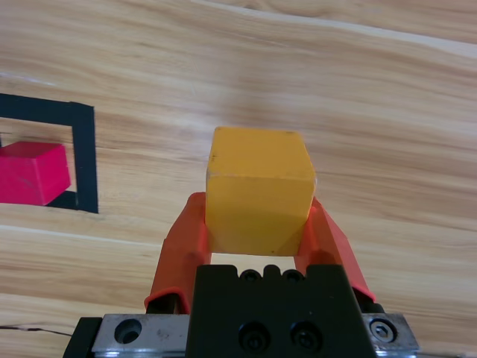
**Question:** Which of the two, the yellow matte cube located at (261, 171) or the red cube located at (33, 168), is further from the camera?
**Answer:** As for the yellow matte cube located at (261, 171) and the red cube located at (33, 168), the farther away is the red cube.

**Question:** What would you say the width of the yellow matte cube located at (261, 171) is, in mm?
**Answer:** Side to side, the width of the yellow matte cube located at (261, 171) is about 42 millimetres.

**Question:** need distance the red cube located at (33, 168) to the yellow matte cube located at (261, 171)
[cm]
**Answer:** Measured in 3D, the distance from the red cube located at (33, 168) to the yellow matte cube located at (261, 171) is 19.1 centimetres.

